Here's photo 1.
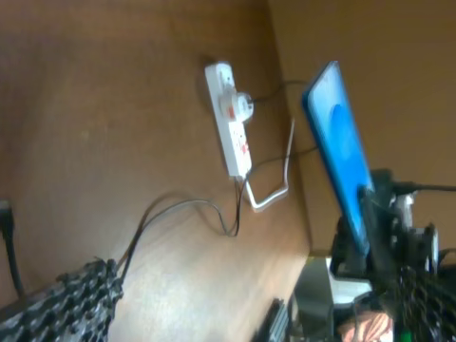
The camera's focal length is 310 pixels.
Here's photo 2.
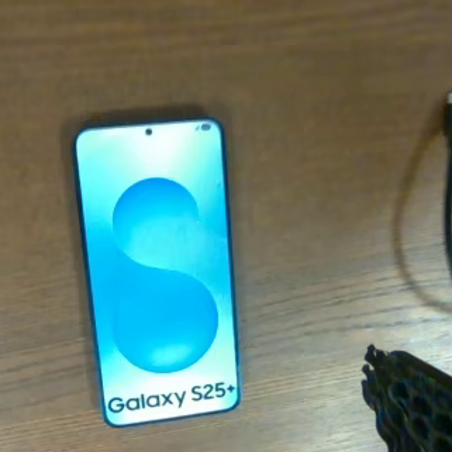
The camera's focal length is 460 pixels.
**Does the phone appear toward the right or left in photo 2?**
Left.

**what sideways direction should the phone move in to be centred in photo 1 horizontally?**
Left.

